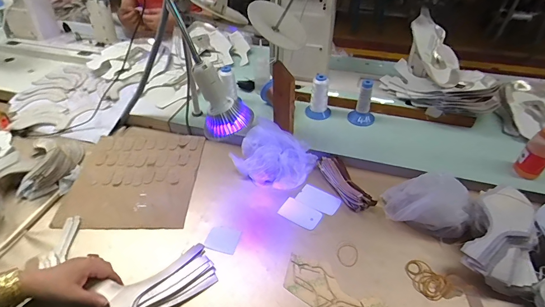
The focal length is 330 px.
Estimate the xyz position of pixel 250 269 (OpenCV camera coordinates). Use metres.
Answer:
(-0.038, 0.207, 0.582)

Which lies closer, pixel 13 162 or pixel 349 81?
pixel 13 162

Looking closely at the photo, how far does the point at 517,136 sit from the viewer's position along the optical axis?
30.67 inches

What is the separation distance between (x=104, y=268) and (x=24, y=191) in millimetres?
318

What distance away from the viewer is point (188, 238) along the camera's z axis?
631 millimetres

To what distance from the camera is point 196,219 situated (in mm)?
661

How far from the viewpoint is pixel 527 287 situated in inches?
19.91

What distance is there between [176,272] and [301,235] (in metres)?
0.24

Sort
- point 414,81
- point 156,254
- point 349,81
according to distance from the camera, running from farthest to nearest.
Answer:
point 349,81 > point 414,81 > point 156,254

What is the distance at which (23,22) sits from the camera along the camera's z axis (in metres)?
1.15

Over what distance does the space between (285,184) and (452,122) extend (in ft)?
1.50

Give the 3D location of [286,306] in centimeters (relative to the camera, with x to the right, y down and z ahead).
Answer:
(2.2, 25.0, 53.5)

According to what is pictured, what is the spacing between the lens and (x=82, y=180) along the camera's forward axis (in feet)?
2.44

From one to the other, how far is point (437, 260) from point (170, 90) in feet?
2.65

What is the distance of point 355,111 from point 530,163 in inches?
15.24

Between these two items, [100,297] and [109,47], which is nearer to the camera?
[100,297]

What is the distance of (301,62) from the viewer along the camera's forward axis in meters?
0.92

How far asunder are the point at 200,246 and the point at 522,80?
0.93 metres

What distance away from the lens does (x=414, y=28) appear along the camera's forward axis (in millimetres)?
837

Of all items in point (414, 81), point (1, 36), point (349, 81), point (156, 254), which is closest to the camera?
point (156, 254)

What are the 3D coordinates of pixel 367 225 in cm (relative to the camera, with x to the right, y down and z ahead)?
(18.5, 14.0, 63.8)

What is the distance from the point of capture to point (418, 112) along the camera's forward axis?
2.747 feet

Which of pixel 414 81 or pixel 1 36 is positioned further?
pixel 1 36
